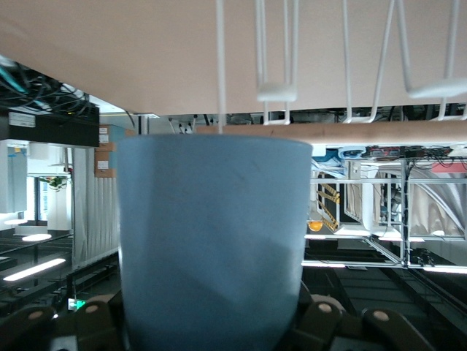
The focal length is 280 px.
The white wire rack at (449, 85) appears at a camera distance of 13cm.
